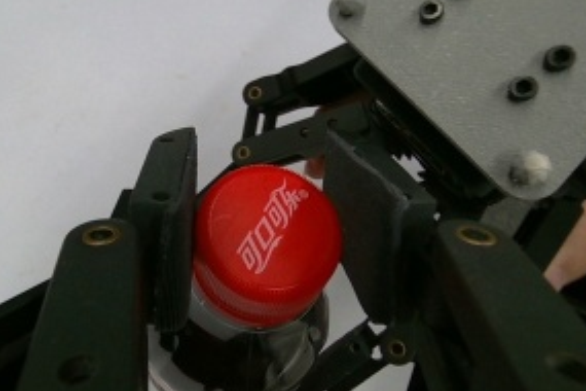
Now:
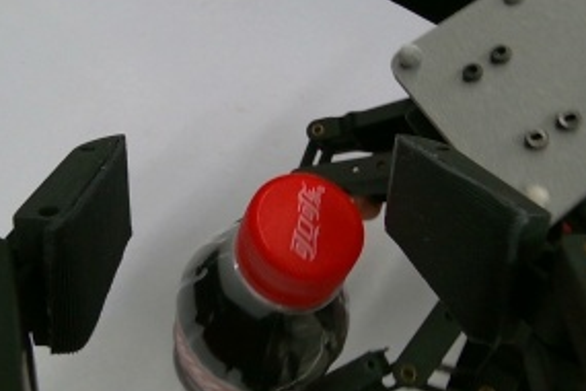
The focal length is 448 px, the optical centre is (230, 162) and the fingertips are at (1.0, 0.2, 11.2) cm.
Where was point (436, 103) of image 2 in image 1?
[392, 57]
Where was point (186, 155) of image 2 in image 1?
[128, 134]
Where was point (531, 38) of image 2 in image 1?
out of view
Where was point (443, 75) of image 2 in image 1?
[394, 19]
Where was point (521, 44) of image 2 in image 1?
out of view
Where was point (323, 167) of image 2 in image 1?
[268, 136]
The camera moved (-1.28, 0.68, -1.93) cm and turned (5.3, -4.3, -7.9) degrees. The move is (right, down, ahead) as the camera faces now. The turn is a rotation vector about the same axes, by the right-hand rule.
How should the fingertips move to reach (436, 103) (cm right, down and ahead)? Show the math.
Same point in image 1: (392, 57)
Lens distortion: small
Corrected for the turn = (392, 57) rotated by (-5.3, 4.3, 7.9) degrees = (439, 123)
Disparity in y = 123 - 103 = 20 px
Pixels from centre = 123 - 162 = -39 px
Depth = (focal length * move down - pixels from centre * move ahead) / disparity = (448 * 0.68 - (-39) * (-1.93)) / 20 = (304.64 - 75.27) / 20 = 229.37 / 20 = 11.5 cm
Right of the camera = (x - centre x) * depth / focal length = (436 - 230) * 11.5 / 448 = 5.3 cm
Down from the camera = (y - centre y) * depth / focal length = (103 - 162) * 11.5 / 448 = -1.5 cm
Offset = (right, down, depth) - fingertips = (5.3, -1.5, 11.5) - (1.0, 0.2, 11.2) = (4.3, -1.7, 0.3) cm
Would the fingertips close on that exact spot? maybe
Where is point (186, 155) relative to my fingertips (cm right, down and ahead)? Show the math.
Same point in image 1: (128, 134)
Lens distortion: small
Corrected for the turn = (128, 134) rotated by (-5.3, 4.3, 7.9) degrees = (165, 164)
Disparity in x = 165 - 186 = -21 px
Pixels from centre = 165 - 230 = -65 px
Depth = (focal length * move right - pixels from centre * move ahead) / disparity = (448 * (-1.28) - (-65) * (-1.93)) / (-21) = (-573.44 - 125.45) / (-21) = -698.89 / (-21) = 33.3 cm
Right of the camera = (x - centre x) * depth / focal length = (186 - 230) * 33.3 / 448 = -3.3 cm
Down from the camera = (y - centre y) * depth / focal length = (155 - 162) * 33.3 / 448 = -0.5 cm
Offset = (right, down, depth) - fingertips = (-3.3, -0.5, 33.3) - (1.0, 0.2, 11.2) = (-4.3, -0.7, 22.1) cm
Would the fingertips close on that exact spot? no
